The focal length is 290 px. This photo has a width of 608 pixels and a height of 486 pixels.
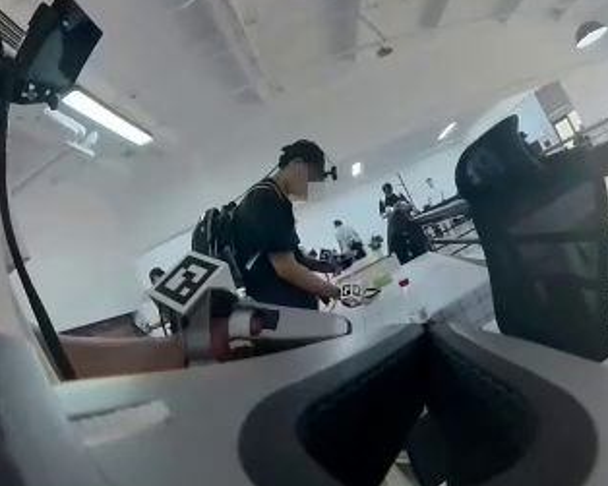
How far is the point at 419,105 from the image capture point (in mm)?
3769

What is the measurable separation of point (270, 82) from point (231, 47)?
1.044 meters

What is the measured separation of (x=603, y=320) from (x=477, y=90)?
442.4 cm

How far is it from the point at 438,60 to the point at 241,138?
128.69 inches

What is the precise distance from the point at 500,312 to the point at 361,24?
3.984 meters

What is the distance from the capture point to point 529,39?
10.066 ft

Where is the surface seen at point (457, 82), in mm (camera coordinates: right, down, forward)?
(2169, -2437, 3552)

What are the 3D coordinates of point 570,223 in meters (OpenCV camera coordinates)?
(0.547, -0.019, 0.446)

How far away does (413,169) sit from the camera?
4291 millimetres

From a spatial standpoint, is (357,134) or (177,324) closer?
(177,324)

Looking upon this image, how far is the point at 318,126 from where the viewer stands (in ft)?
13.736

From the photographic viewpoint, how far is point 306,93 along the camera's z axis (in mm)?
4187

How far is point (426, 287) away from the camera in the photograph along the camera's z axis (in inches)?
49.11

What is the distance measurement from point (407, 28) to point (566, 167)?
4371mm

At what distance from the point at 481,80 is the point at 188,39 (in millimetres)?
4035

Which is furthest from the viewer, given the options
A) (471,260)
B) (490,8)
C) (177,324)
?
(490,8)

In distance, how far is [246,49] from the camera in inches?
123.02

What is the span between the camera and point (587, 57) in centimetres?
277.6

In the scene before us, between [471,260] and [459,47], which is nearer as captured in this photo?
[471,260]

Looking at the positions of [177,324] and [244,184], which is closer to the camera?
[177,324]

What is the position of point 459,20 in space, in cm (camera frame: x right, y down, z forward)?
(214.2, -348.0, 327.6)

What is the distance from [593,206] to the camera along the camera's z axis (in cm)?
37.2

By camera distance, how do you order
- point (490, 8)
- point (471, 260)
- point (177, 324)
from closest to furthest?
point (177, 324), point (471, 260), point (490, 8)
